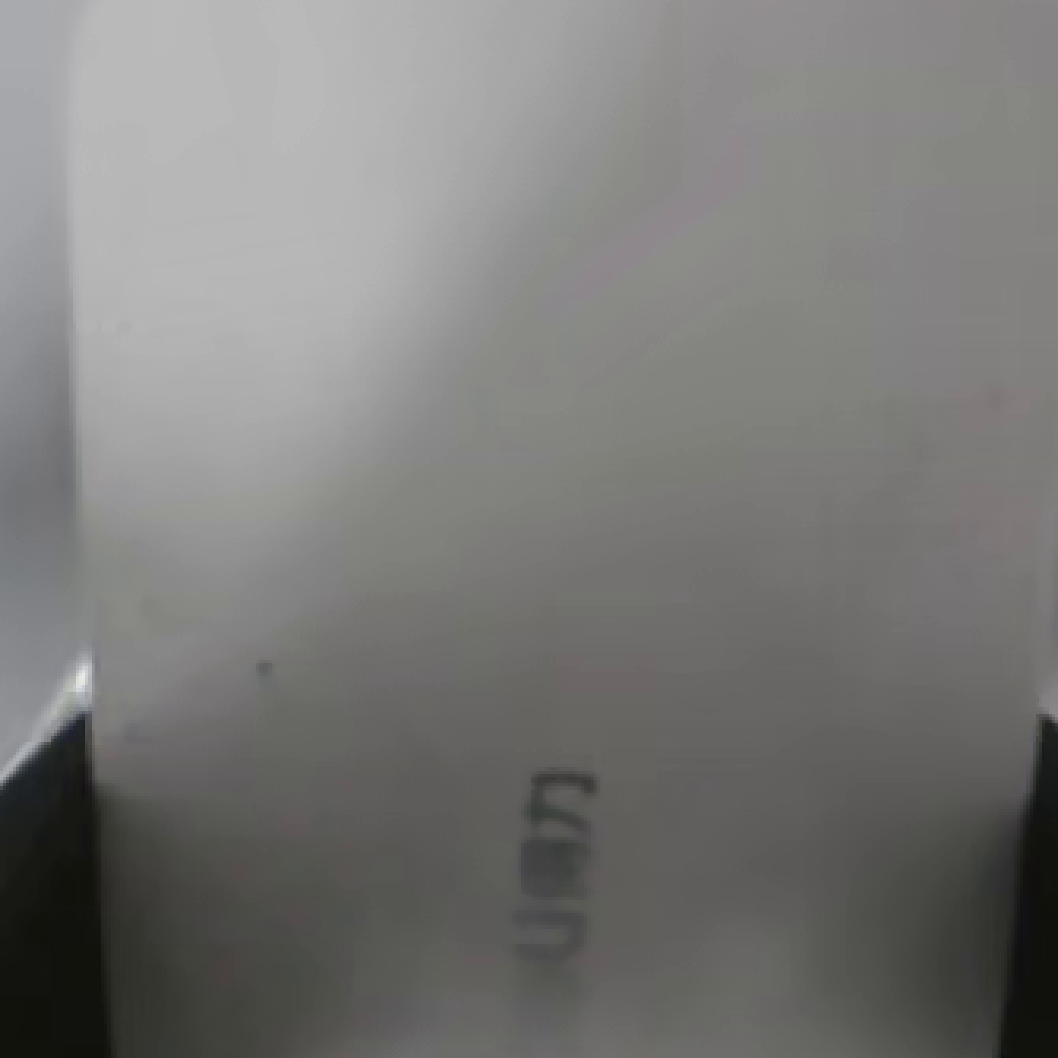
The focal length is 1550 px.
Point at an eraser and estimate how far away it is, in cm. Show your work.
Location: (557, 415)
Edge pixels: (86, 571), (1056, 571)
Apparent size = 1056 - 86 = 970 px
True size ≈ 6.0 cm
Depth = focal length * true size / apparent size = 1550 * 6.0 / 970 = 9.6 cm
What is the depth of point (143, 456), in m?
0.095
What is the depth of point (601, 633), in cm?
9.6
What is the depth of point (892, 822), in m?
0.099
